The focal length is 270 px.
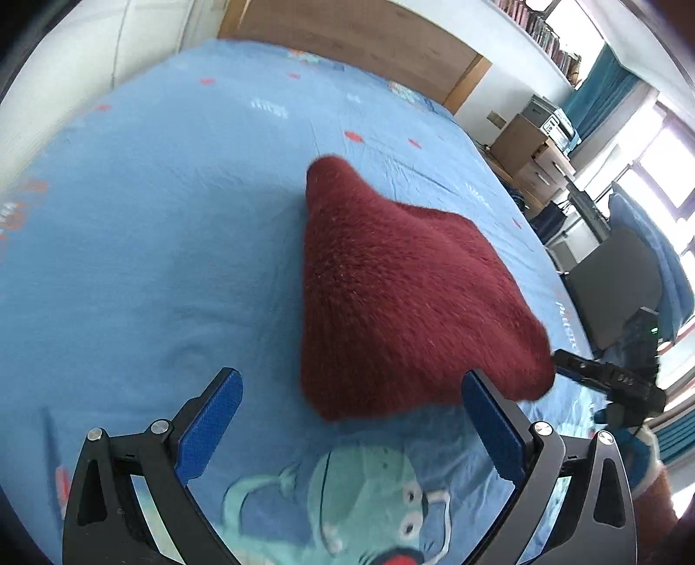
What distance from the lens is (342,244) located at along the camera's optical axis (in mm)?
209

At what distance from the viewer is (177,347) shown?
169mm

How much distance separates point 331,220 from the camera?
0.229m

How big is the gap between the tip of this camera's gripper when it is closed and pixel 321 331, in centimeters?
5.7

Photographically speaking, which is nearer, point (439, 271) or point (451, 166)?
point (439, 271)

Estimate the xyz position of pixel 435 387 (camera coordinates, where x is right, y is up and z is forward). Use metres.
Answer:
(0.058, -0.066, 0.170)

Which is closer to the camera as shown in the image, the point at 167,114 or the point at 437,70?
the point at 167,114

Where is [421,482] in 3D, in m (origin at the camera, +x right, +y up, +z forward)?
(0.064, -0.172, 0.189)

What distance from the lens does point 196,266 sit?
0.702 feet

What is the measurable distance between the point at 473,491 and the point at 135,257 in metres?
0.412

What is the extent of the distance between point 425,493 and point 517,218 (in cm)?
85.5

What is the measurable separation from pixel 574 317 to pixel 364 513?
787mm

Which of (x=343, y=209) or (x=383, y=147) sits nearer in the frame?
(x=343, y=209)

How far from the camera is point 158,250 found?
7.91 inches

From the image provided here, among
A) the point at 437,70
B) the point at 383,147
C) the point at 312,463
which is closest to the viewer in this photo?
the point at 312,463

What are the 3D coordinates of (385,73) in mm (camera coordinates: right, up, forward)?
(210, 1280, 1189)

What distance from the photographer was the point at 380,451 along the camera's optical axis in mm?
193

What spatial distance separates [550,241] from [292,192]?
76.92 inches

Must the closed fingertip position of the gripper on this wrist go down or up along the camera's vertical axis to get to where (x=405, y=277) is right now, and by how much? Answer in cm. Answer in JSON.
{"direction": "up", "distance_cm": 4.5}

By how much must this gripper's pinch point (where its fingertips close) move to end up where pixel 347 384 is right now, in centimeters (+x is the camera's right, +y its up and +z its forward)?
(-0.1, -2.8, 4.0)

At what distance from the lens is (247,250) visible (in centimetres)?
24.6

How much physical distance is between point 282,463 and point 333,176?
10.79 inches

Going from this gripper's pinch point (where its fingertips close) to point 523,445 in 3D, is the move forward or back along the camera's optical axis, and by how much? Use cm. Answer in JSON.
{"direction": "back", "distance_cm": 7.0}

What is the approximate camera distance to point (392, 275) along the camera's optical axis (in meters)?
0.199

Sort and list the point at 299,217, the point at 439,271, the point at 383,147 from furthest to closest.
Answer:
the point at 383,147, the point at 299,217, the point at 439,271

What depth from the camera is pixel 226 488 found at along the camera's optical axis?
13.0 cm

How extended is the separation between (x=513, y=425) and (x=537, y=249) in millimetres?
849
